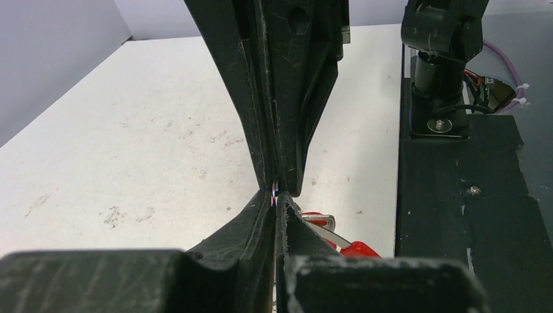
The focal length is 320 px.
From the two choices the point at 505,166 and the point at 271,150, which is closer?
the point at 271,150

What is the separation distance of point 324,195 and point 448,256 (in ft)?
0.469

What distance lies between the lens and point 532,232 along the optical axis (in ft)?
0.962

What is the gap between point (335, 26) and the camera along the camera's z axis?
0.156 m

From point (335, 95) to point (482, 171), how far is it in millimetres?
241

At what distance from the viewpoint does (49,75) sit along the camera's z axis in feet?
2.373

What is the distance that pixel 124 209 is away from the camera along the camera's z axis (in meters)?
0.425

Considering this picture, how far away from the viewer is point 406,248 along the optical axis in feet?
1.015

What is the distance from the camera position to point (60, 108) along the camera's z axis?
66.8cm

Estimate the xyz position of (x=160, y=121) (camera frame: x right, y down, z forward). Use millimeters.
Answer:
(-203, -61, 559)

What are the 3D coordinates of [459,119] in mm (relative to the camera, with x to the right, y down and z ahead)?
(240, -48, 406)

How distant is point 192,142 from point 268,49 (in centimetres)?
39.3

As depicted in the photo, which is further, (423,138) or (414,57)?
(414,57)

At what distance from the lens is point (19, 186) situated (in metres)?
0.505

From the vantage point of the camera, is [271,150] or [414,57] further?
[414,57]

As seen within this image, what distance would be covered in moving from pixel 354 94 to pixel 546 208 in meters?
0.287

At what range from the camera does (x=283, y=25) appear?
0.123m

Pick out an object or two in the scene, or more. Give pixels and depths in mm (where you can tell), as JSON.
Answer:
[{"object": "black base plate", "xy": [453, 201], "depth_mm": 334}, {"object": "keyring", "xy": [274, 193]}]
